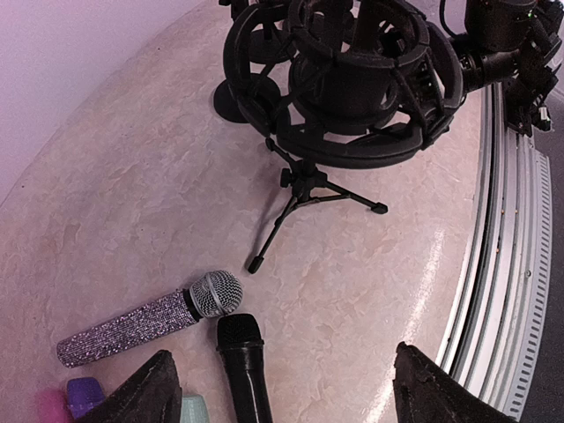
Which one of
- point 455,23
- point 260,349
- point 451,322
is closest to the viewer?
point 260,349

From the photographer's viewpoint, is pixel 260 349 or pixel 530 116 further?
pixel 530 116

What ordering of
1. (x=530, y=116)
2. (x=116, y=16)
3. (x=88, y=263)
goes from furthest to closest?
(x=530, y=116) > (x=116, y=16) > (x=88, y=263)

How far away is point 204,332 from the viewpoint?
1.079 feet

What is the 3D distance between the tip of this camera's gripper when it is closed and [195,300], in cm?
23.4

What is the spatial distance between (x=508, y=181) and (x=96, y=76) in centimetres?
78.0

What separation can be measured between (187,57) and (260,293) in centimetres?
47.2

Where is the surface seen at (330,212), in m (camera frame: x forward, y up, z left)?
(0.399, -0.001, -0.061)

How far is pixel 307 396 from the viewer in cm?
30.0

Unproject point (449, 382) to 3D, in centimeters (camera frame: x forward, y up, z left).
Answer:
(6.5, -4.5, -4.4)

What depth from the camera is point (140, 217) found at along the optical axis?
1.280ft

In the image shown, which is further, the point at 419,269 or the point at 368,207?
the point at 368,207

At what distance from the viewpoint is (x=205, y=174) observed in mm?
421

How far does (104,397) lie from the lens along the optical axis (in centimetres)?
27.4

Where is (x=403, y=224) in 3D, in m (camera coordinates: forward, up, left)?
(0.394, -0.016, -0.160)

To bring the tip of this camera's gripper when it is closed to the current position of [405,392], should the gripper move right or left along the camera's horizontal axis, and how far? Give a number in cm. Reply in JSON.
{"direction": "right", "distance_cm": 3.8}

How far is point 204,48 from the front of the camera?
0.558 m

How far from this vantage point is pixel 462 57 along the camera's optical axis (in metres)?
0.222

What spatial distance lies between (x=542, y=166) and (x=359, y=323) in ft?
1.575

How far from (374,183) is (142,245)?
1.057 ft

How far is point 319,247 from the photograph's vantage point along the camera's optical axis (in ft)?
1.241

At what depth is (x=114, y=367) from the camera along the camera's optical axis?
0.992 feet

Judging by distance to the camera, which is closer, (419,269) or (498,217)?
(419,269)

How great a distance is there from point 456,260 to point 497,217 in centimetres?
11.7

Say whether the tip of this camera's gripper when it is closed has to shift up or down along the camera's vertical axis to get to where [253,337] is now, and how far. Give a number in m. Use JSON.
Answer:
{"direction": "down", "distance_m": 0.074}

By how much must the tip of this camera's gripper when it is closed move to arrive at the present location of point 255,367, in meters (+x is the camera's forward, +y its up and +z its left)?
(0.185, -0.101, 0.029)

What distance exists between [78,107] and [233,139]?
333 millimetres
